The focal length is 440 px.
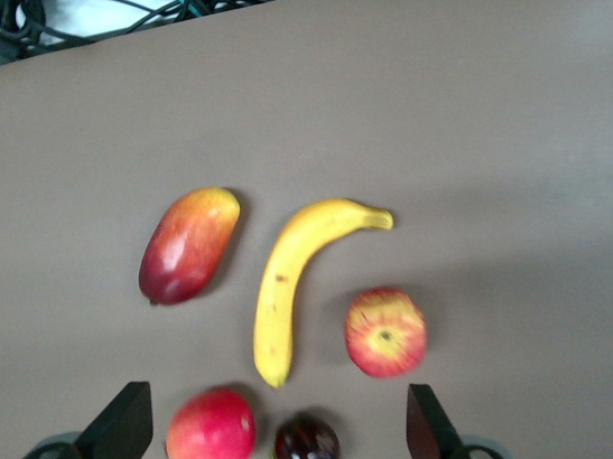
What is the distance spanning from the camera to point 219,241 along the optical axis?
383 mm

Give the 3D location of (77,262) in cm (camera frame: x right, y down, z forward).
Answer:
(-23.3, 3.4, 43.9)

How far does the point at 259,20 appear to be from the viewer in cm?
41.5

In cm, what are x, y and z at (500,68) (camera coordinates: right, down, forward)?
(17.3, -14.3, 38.9)

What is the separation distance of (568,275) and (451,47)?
231 mm

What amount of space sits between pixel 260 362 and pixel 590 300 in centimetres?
30.0

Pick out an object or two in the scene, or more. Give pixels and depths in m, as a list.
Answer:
- plain red round fruit (211,434): 0.363 m
- yellow banana (286,277): 0.377 m
- dark plum-like fruit (305,449): 0.365 m
- red-yellow mango (187,245): 0.370 m

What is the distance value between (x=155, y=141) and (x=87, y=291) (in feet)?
0.549

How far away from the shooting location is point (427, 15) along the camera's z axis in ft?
1.301

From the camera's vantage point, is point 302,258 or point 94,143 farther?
point 94,143

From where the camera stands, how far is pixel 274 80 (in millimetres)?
414

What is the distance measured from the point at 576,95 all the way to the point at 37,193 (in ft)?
1.715

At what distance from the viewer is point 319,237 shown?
379mm

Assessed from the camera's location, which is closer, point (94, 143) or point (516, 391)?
point (516, 391)

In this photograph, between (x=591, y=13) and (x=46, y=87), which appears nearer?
(x=591, y=13)

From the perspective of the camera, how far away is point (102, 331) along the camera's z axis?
43.8cm

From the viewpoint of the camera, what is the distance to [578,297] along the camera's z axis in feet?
1.259

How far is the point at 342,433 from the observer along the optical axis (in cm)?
41.2
